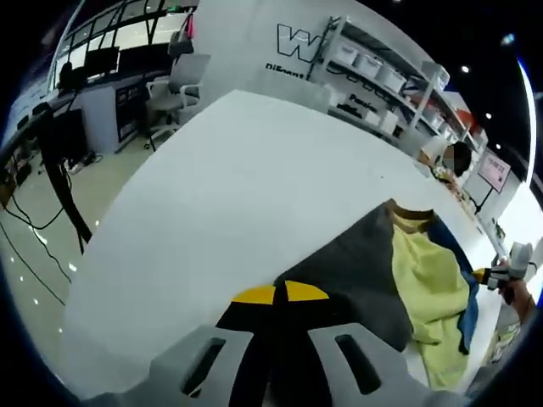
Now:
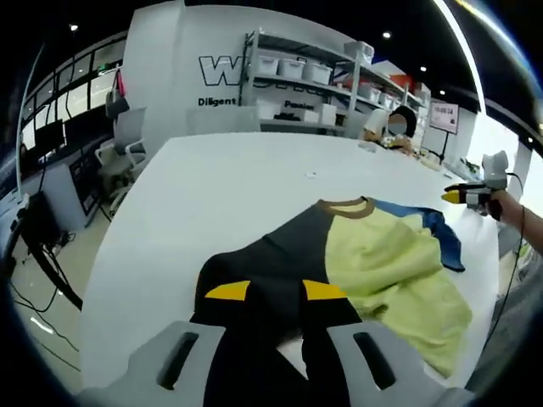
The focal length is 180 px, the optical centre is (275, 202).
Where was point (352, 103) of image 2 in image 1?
[414, 121]
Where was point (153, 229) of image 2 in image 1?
[210, 174]
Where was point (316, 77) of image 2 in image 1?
[388, 82]
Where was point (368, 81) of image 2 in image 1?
[435, 106]
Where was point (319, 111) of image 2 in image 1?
[381, 116]
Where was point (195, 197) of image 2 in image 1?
[265, 155]
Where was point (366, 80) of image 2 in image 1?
[433, 104]
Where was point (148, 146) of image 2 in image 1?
[204, 93]
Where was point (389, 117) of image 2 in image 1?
[446, 148]
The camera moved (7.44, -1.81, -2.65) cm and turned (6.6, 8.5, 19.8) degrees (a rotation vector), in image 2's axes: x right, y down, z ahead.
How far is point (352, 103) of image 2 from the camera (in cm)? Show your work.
In image 1: (414, 121)
Lens distortion: too large to triangulate
Depth: about 214.0 cm
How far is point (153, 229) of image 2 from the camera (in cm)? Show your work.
In image 1: (210, 174)
Lens distortion: too large to triangulate
Depth: about 23.7 cm
